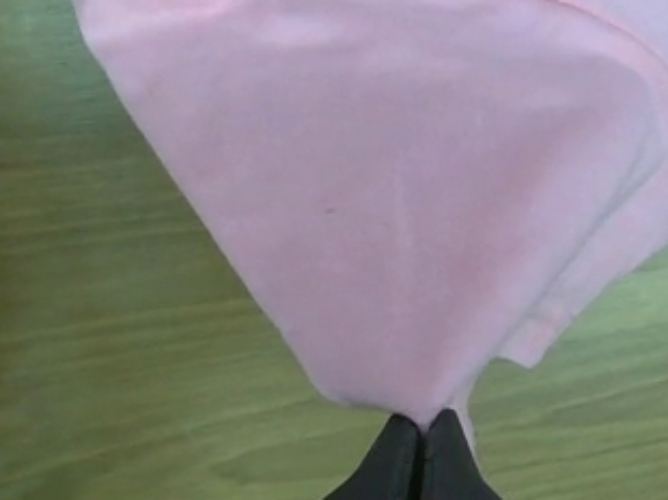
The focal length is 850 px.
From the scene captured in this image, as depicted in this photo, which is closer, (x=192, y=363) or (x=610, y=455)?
(x=192, y=363)

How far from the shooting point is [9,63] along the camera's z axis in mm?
252

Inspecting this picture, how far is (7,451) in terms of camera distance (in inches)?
10.69

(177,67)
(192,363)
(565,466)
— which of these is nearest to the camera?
(177,67)

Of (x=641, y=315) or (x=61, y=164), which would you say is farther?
(x=641, y=315)

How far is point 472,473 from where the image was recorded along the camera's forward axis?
0.350 ft

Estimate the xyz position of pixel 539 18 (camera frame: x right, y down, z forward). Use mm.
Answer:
(62, -70, 255)

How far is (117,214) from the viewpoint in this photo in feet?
0.860

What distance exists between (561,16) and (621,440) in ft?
0.500

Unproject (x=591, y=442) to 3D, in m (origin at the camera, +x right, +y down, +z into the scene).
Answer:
(0.094, 0.071, 0.296)

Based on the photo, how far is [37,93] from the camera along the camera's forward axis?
0.254 metres

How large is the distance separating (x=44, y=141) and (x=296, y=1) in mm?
82

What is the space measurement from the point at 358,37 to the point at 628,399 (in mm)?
158

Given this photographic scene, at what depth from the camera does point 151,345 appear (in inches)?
10.65

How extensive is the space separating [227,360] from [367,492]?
0.584 ft

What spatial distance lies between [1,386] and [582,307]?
188 millimetres

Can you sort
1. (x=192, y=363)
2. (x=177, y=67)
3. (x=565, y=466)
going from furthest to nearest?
(x=565, y=466) → (x=192, y=363) → (x=177, y=67)

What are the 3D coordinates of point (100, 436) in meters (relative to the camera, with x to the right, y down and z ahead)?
(-0.073, 0.059, 0.274)

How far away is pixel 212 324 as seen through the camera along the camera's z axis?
0.272 metres

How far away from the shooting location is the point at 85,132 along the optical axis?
257 mm

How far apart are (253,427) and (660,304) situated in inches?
5.84

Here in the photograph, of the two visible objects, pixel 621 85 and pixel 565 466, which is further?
pixel 565 466

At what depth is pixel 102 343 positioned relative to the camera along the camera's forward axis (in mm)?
269
